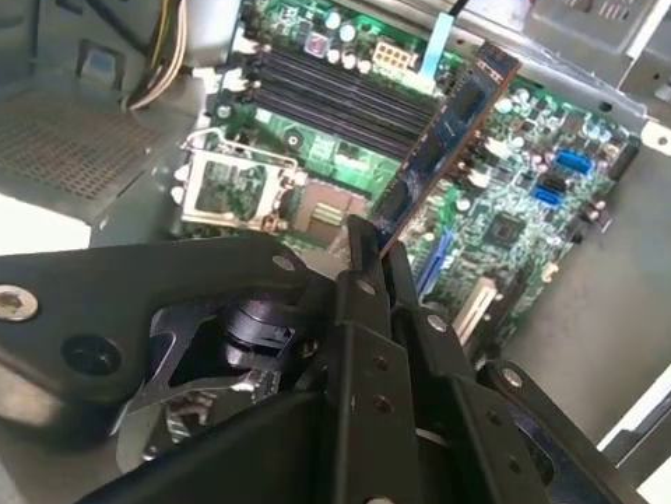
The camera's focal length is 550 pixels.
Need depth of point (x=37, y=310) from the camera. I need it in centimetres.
approx. 7.2 centimetres

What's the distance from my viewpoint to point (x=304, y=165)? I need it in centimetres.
approx. 34.6 centimetres

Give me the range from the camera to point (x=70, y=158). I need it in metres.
approx. 0.250 metres

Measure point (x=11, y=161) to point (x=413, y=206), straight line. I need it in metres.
approx. 0.178 metres

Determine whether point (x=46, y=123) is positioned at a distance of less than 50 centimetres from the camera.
yep

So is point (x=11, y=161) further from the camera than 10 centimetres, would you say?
yep

